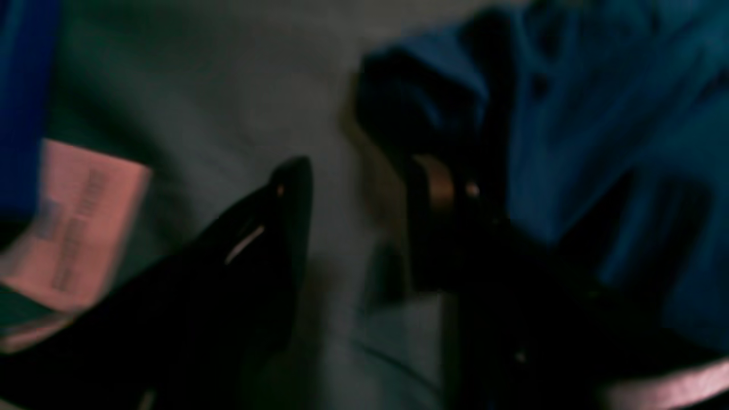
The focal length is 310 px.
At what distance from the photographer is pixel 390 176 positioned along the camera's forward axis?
148 mm

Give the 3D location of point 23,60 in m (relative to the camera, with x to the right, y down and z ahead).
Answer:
(-0.149, -0.063, 0.129)

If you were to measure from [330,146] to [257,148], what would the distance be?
35 mm

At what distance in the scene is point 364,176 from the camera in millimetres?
148

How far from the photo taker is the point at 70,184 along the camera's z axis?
0.468 ft

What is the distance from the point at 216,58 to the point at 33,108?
81 millimetres

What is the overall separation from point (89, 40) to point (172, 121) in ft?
0.213

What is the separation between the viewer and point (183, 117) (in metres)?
0.150

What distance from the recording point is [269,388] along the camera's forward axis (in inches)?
5.14

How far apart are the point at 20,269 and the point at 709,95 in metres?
0.339

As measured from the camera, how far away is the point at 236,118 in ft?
0.496

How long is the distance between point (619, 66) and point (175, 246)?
0.752 feet

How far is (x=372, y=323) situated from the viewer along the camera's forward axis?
13.7 cm

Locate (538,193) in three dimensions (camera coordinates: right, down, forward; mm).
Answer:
(71, -6, 130)

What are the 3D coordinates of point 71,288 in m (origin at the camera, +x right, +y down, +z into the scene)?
(-0.133, 0.036, 0.135)

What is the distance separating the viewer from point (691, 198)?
0.455ft

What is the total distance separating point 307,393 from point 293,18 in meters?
0.181

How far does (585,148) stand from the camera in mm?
143
